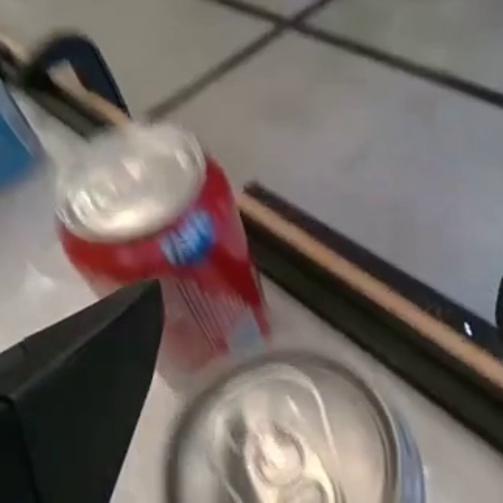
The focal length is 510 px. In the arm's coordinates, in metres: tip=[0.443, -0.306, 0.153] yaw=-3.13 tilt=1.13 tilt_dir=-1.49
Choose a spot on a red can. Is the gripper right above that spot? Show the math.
Red can: pixel (175, 254)
Where the gripper would land: (362, 489)
Gap right in the picture: about -0.055 m
Gap up in the picture: about 0.053 m
Picture right, in the arm's axes = (cos(yaw), sin(yaw)) = (cos(-3.13), sin(-3.13)) = (-1.000, -0.012)
Picture up, in the arm's axes = (-sin(yaw), cos(yaw)) = (0.012, -1.000)
Move = gap right * picture right + gap up * picture up = -0.055 * (-1.000, -0.012) + 0.053 * (0.012, -1.000) = (0.056, -0.052) m
Target = tip + move = (0.443, -0.306) + (0.056, -0.052) = (0.499, -0.358) m
Distance to move = sqrt(0.056^2 + (-0.052)^2) = 0.076 m
Lined up (within 0.02 m)? 0.076 >= 0.02, so no
